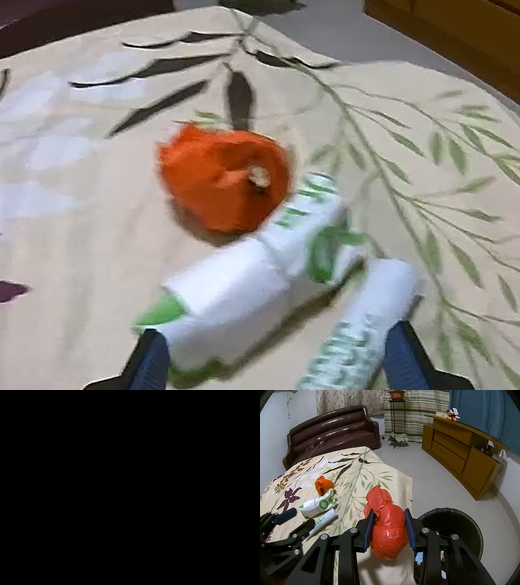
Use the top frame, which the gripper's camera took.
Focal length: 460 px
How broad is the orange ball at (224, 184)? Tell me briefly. The orange ball at (224, 184) is roughly 2.1in across.
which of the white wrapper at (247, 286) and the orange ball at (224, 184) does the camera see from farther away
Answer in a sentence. Of the white wrapper at (247, 286) and the orange ball at (224, 184), the one with the larger depth is the orange ball.
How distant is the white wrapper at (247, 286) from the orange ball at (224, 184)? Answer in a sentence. The segment joining the orange ball at (224, 184) and the white wrapper at (247, 286) has a length of 1.8in.
